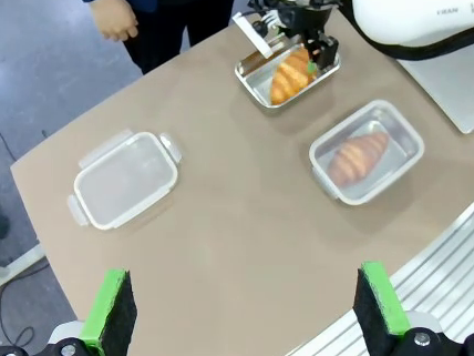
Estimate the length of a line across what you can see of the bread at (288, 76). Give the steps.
Real size ≈ 6.5 cm
Opposite edges: (277, 65), (303, 90)
Size in pixels = √((303 - 277)² + (90 - 65)²) = 36 px
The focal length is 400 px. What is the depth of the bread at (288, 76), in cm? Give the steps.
Distance from the camera = focal length × real size / size in pixels = 400 × 6.5 / 36 = 72.2 cm
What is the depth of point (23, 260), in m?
1.479
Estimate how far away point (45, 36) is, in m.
1.959
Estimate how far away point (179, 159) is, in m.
0.732
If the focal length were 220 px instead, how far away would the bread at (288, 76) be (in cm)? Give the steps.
Distance from the camera = focal length × real size / size in pixels = 220 × 6.5 / 36 = 39.7 cm
